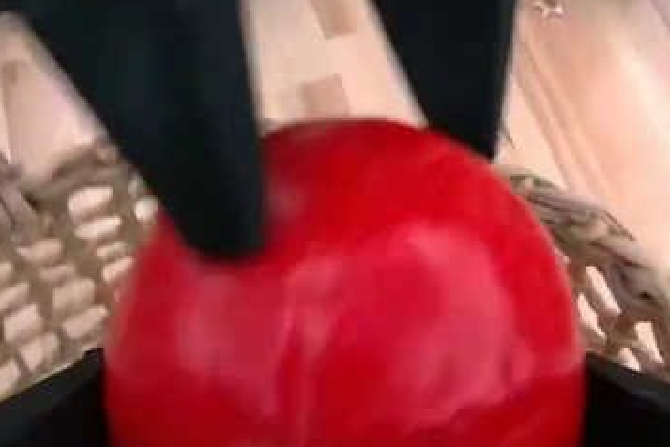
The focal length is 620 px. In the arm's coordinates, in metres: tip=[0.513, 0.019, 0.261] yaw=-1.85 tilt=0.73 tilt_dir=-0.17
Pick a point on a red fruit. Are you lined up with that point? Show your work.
Red fruit: at (344, 375)
Where the gripper would land if lowered vertically: (349, 370)
Offset right in the picture ≈ 0.000 m
Offset up in the picture ≈ -0.006 m
Picture right, in the arm's axes = (cos(yaw), sin(yaw)) = (cos(-1.85), sin(-1.85)) = (-0.276, -0.961)
Picture up, in the arm's axes = (-sin(yaw), cos(yaw)) = (0.961, -0.276)
Move = offset right * picture right + offset up * picture up = 0.000 * (-0.276, -0.961) + (-0.006) * (0.961, -0.276) = (-0.006, 0.002) m
New position = tip + move = (0.513, 0.019) + (-0.006, 0.002) = (0.507, 0.021) m
Length of the move = sqrt((-0.006)^2 + 0.002^2) = 0.006 m
Lined up (within 0.02 m)? 0.006 < 0.02, so yes
